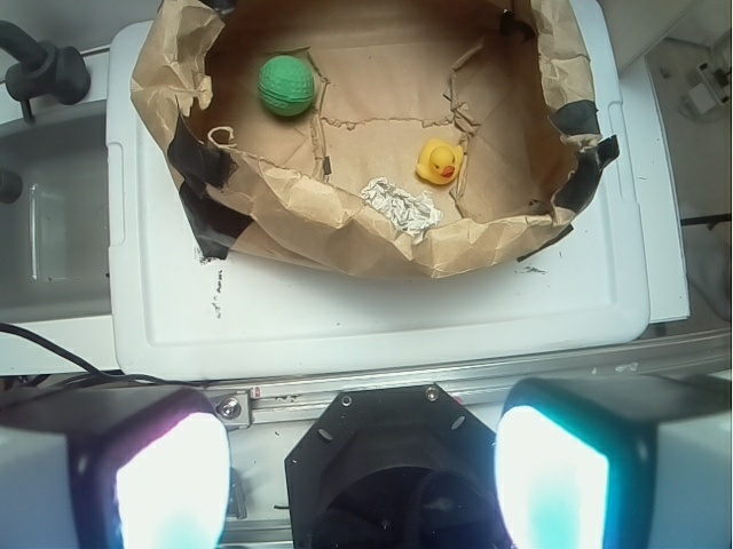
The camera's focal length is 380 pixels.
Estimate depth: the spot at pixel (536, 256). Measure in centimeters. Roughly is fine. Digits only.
28

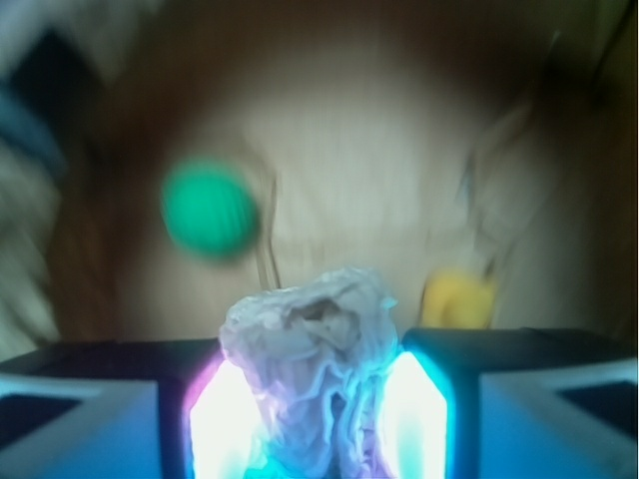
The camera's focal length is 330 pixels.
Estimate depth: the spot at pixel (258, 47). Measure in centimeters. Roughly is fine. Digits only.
15

